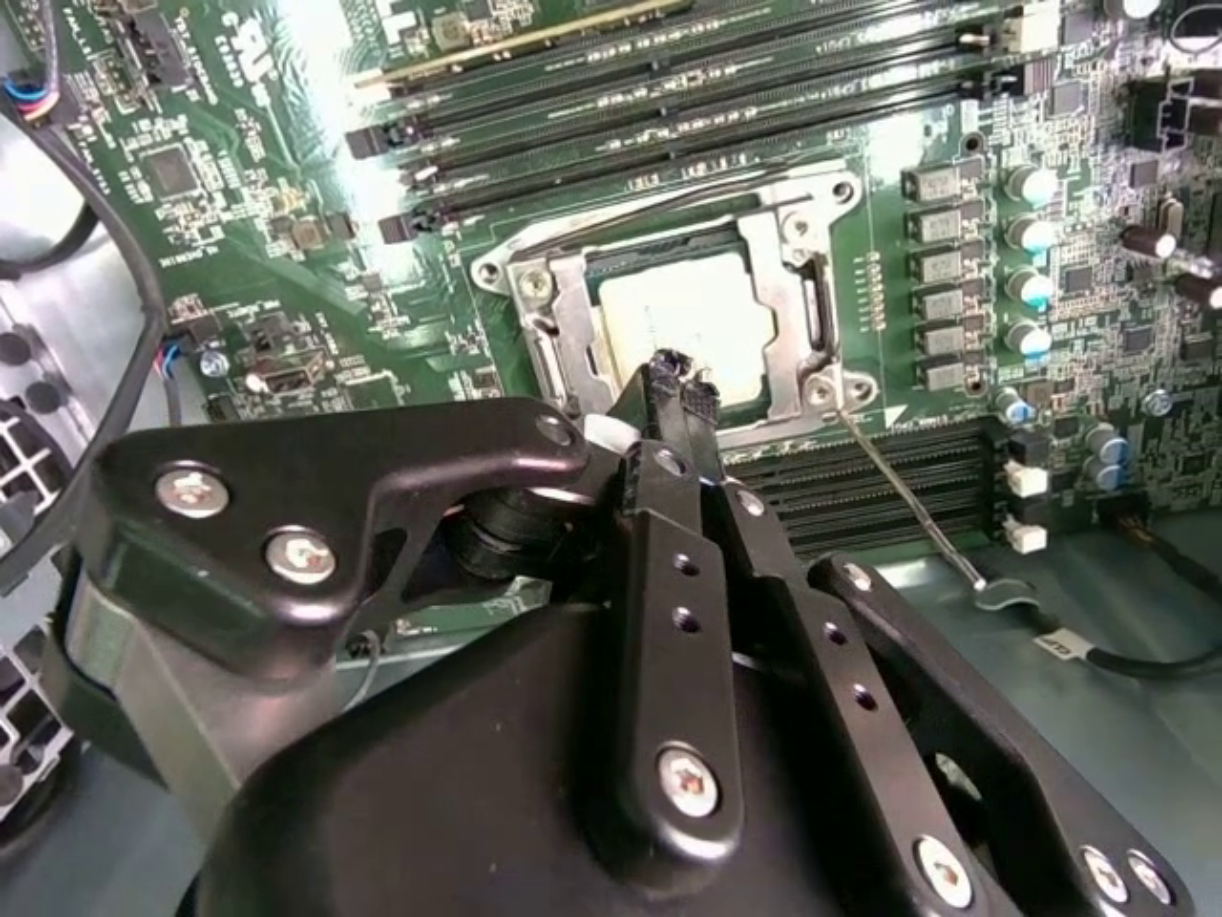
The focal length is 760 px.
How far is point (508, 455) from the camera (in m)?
0.103
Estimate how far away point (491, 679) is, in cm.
7.4
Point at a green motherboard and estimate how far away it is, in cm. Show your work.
Pixel: (863, 205)
Edges: (163, 277), (1207, 277)
Span in the image = 1207 - 163 = 1044 px
Physical span ≈ 27.9 cm
Distance from the camera = focal length · physical span / span in the image = 760 · 27.9 / 1044 = 20.3 cm
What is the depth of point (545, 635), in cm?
8.3
